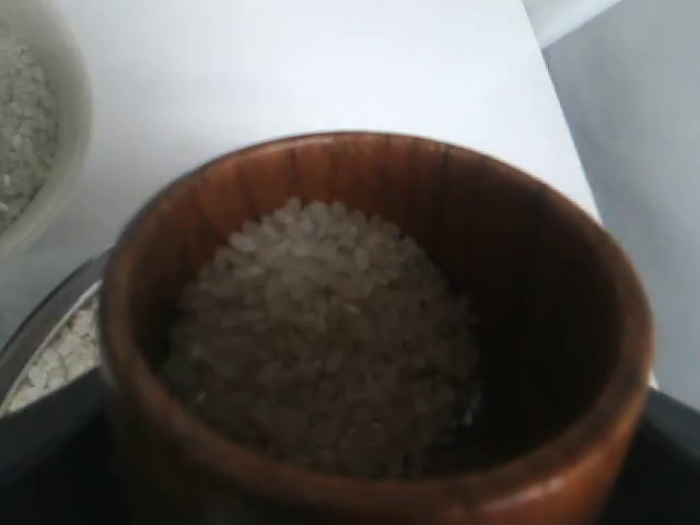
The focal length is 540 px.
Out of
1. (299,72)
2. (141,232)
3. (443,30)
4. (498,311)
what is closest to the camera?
(141,232)

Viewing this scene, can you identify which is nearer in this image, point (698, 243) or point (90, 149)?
point (90, 149)

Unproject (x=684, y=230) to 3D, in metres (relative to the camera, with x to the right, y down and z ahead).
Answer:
(0.265, -0.009, 0.430)

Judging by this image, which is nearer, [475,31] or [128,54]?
[128,54]

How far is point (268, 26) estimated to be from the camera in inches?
11.10

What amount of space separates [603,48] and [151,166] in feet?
1.292

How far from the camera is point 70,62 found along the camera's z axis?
0.168 metres

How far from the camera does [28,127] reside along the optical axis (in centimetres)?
16.1

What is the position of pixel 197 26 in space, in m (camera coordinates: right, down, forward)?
(-0.071, -0.101, 0.256)

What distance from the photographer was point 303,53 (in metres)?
0.291

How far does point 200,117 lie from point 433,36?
0.626 feet

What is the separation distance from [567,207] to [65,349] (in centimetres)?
14.5

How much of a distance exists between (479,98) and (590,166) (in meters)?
0.165

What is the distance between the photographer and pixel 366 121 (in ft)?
0.999

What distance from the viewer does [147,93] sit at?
0.232 meters

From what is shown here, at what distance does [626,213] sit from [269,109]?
0.343m

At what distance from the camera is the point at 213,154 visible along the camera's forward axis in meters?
0.241

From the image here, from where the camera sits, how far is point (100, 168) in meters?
0.211

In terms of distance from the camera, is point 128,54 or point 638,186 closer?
point 128,54

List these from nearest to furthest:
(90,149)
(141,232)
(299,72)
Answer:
(141,232), (90,149), (299,72)

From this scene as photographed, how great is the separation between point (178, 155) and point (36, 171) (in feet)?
0.250

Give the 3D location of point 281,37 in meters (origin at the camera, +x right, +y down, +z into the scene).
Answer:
(-0.035, -0.107, 0.285)

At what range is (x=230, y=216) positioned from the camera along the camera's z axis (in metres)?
0.098
